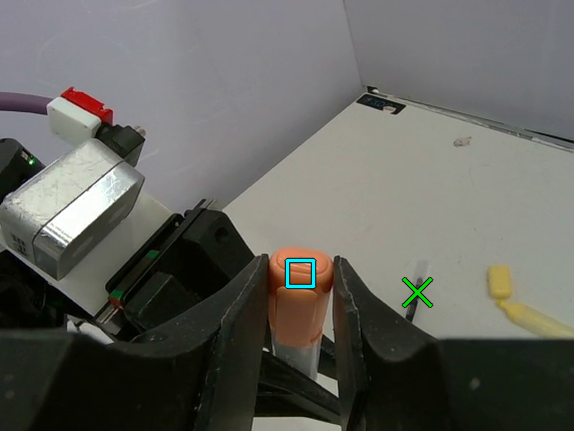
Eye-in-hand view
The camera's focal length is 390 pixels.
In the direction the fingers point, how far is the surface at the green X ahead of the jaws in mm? 170 mm along the approach axis.
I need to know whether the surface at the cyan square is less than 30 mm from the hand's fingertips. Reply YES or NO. YES
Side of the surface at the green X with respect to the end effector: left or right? Going by the photo, right.
